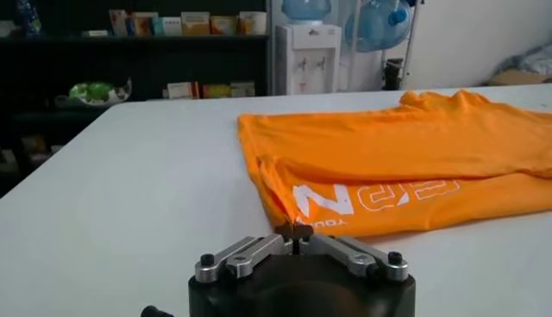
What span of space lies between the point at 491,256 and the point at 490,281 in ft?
0.09

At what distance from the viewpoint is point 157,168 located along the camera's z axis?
35.2 cm

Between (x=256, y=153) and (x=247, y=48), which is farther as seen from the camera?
(x=247, y=48)

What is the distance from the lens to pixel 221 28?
5.260 feet

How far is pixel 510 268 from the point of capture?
0.707 feet

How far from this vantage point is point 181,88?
5.594 feet

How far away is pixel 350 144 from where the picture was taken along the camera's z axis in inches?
16.10

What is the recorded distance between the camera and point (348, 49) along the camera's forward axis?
1.82 metres

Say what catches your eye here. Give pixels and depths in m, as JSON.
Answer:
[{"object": "shirt", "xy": [404, 154], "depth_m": 0.380}]

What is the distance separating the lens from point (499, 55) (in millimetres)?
2112

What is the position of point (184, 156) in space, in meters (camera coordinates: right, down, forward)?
(-0.127, -0.007, 0.380)

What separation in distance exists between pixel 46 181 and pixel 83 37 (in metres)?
1.46

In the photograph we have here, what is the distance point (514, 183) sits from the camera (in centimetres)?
31.2

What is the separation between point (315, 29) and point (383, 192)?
1331 mm

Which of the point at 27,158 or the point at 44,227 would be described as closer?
the point at 44,227

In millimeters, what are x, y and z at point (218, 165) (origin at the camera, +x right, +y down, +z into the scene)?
(-76, 6, 358)

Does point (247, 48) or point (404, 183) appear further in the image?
point (247, 48)

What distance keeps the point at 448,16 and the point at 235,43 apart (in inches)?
57.41
